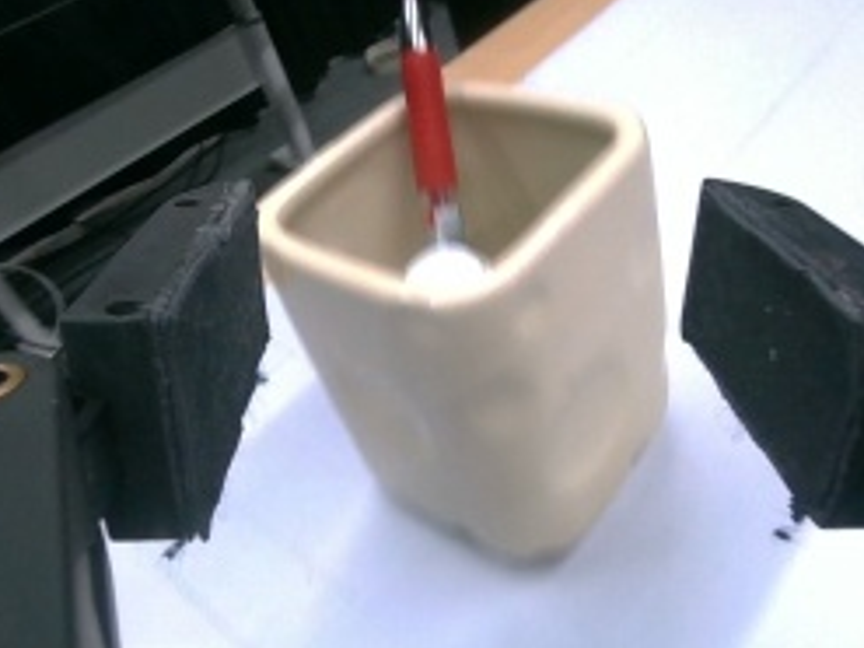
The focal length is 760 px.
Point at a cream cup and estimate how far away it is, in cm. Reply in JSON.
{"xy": [491, 341], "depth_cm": 15.6}
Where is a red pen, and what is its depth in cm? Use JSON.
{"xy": [428, 120], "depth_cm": 21.1}
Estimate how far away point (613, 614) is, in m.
0.203
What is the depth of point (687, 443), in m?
0.238
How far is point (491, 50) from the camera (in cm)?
53.6
